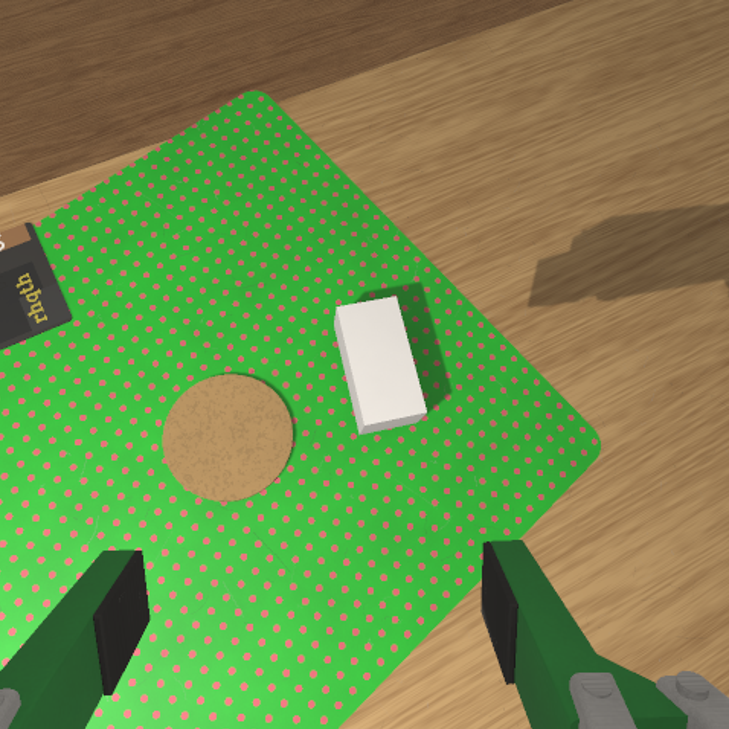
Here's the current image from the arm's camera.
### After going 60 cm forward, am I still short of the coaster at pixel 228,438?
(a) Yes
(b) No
b

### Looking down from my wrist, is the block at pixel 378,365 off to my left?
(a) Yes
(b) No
b

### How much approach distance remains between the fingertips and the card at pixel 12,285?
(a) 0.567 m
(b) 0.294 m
b

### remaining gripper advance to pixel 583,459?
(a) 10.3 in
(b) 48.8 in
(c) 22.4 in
a

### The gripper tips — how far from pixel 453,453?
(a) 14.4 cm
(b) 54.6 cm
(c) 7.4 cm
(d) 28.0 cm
d

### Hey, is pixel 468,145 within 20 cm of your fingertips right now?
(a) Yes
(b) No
b

